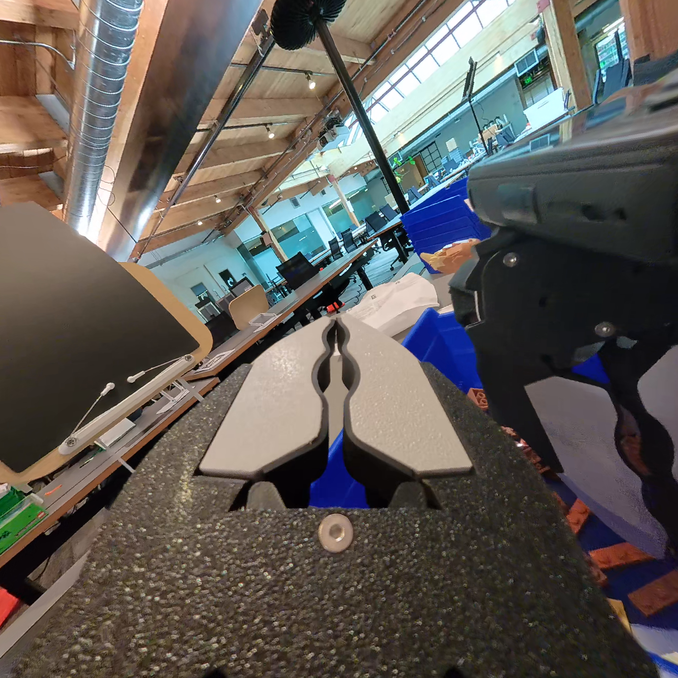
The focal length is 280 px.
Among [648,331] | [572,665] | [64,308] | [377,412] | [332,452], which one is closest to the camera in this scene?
[572,665]

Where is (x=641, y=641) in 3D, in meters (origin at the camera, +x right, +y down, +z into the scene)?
(0.130, 0.130, 0.122)

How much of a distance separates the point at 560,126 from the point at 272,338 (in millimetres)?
2124

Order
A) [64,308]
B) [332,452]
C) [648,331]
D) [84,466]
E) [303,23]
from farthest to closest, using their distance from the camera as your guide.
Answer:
[84,466], [303,23], [64,308], [332,452], [648,331]

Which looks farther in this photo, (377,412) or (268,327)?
(268,327)

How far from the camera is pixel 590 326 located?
0.111m

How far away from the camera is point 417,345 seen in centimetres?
26.0

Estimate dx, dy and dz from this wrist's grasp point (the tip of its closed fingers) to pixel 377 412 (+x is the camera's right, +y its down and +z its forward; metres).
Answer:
(0.011, 0.029, -0.067)

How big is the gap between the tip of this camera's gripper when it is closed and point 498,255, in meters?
0.076

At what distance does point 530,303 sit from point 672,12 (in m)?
1.684

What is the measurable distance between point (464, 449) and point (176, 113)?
3.584 metres

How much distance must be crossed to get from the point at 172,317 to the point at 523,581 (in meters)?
0.614

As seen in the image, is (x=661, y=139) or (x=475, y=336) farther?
(x=475, y=336)

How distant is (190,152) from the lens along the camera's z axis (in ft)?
14.517

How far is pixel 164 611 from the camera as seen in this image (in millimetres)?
41

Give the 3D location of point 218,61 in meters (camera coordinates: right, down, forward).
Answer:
(-0.922, -2.123, 2.174)

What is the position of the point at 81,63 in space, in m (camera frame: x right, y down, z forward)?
(-1.666, -1.785, 1.842)

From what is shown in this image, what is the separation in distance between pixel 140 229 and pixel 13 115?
1620 mm

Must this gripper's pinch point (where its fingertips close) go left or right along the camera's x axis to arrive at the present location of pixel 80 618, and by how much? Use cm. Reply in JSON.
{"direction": "left", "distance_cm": 3.9}

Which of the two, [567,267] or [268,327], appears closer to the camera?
[567,267]

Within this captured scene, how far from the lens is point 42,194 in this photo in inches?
133.74

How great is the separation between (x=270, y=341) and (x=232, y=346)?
0.266m

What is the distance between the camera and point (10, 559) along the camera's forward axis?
3.667 feet

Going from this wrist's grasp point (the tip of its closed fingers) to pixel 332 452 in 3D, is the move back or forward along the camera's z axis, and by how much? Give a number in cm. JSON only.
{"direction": "forward", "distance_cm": 2.8}

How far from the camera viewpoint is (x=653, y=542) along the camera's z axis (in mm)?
120

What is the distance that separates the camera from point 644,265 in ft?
0.336

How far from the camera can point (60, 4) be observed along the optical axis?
1.811 m
